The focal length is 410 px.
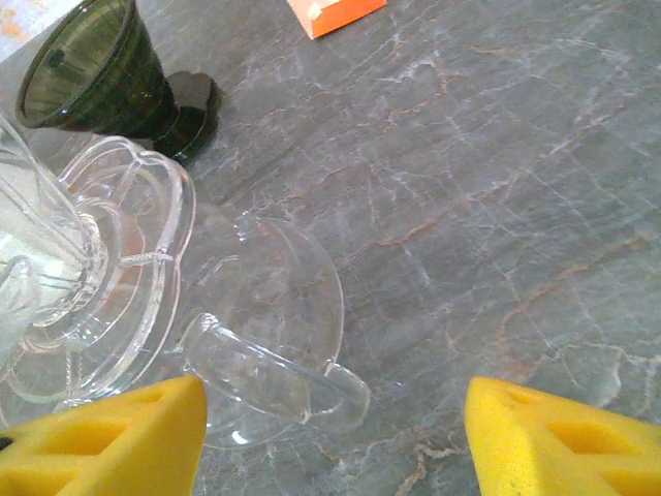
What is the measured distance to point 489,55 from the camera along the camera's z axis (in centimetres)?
20.4

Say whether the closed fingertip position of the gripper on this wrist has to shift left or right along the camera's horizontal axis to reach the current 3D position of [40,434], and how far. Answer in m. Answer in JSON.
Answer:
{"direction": "left", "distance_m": 0.048}

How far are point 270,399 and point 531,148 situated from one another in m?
0.163

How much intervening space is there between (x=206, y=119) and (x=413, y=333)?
21.1 cm

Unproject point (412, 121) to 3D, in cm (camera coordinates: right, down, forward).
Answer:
(4.1, -6.5, 21.1)

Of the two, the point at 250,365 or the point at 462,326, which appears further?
the point at 250,365

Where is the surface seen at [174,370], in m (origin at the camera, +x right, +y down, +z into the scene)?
(-0.087, 0.068, 0.218)

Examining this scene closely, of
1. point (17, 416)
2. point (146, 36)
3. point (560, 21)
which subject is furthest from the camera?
point (17, 416)

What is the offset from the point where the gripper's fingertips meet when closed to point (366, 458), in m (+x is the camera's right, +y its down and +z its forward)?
(0.012, 0.050, 0.068)

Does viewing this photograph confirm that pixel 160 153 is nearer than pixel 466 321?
No

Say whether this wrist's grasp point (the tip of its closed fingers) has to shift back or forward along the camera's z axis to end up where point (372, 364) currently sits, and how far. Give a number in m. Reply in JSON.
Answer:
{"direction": "forward", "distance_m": 0.081}

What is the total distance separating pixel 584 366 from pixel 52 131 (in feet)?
1.669

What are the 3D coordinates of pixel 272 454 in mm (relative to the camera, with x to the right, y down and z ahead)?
(-28, 94, 180)

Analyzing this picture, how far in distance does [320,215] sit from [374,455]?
0.117 m

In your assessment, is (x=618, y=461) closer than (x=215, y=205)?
Yes

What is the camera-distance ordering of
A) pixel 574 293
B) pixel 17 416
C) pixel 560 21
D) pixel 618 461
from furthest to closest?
pixel 17 416 > pixel 560 21 > pixel 574 293 > pixel 618 461

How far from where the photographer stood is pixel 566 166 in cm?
16.6

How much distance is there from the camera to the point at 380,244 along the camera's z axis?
0.194m

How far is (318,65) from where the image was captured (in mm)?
262

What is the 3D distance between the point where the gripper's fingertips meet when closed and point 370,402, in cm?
8.2

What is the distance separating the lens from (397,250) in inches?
7.42

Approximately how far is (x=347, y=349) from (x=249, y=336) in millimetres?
55

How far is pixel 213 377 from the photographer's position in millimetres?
205

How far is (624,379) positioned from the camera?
0.434ft

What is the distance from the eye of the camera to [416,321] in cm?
17.2

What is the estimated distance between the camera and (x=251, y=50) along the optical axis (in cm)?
30.6

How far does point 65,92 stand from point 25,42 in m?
0.456
